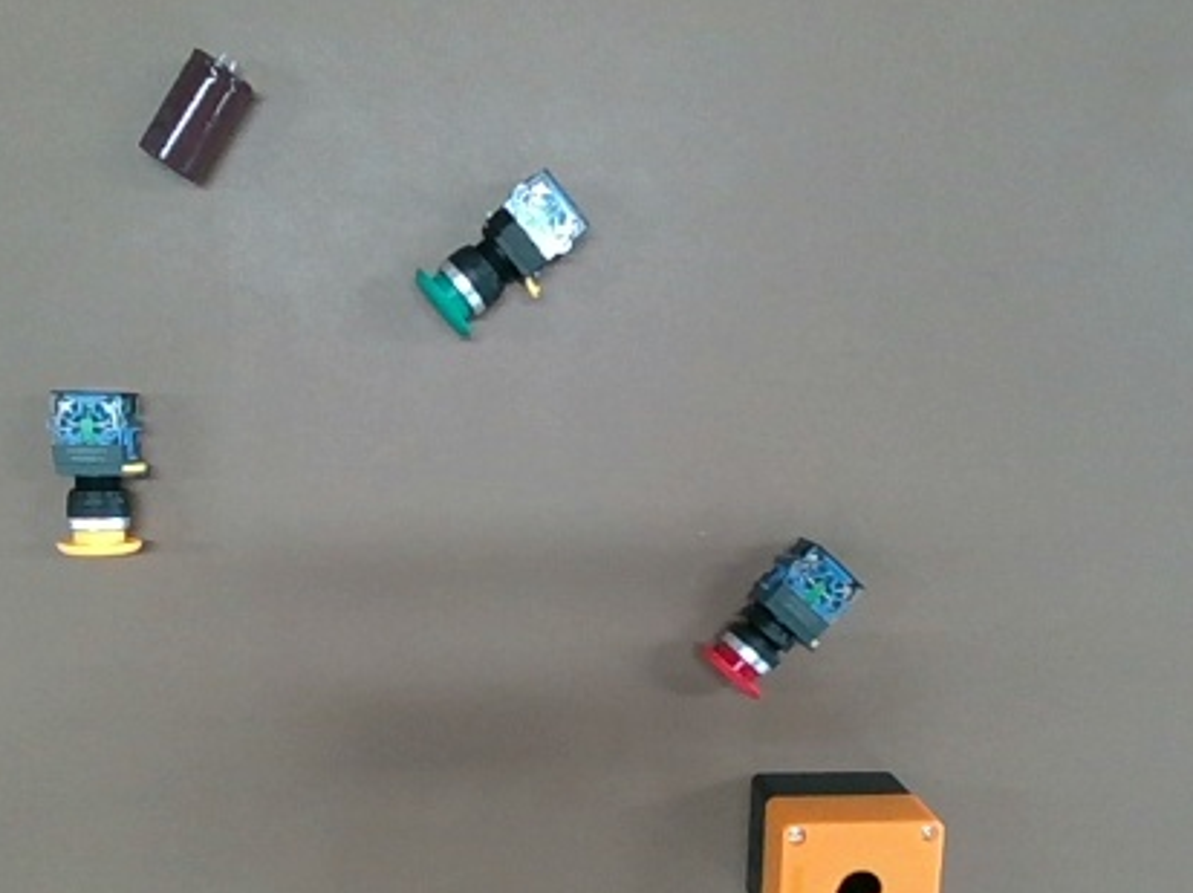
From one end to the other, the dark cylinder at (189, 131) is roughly 5 cm.
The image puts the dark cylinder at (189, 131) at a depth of 50 cm.
